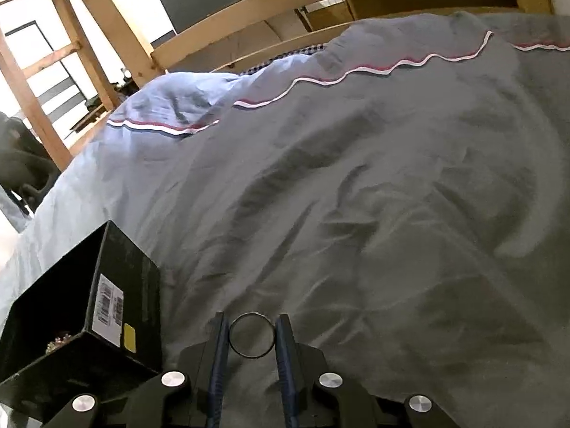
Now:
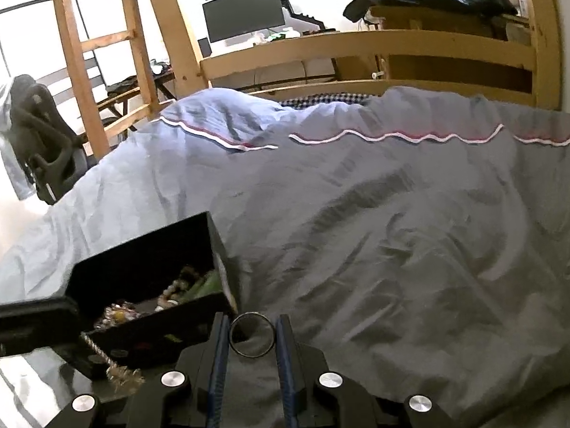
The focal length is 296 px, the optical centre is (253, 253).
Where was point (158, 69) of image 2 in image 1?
[127, 76]
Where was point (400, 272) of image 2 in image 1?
[360, 262]
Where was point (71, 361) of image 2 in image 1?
[16, 407]
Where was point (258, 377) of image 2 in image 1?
out of view
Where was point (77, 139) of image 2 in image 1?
hidden
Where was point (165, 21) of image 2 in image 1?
[107, 25]
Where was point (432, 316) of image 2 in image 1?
[414, 340]
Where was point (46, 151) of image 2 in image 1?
[35, 179]
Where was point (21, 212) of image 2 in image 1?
hidden
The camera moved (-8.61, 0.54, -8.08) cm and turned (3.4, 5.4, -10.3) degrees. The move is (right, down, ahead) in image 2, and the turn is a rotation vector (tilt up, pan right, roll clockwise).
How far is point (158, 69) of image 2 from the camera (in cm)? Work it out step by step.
In image 1: (127, 76)
Lens distortion: too large to triangulate
Depth by eye ≈ 149.0 cm
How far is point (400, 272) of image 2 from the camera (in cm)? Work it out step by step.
In image 1: (360, 262)
Lens distortion: too large to triangulate
Depth by eye ≈ 22.6 cm
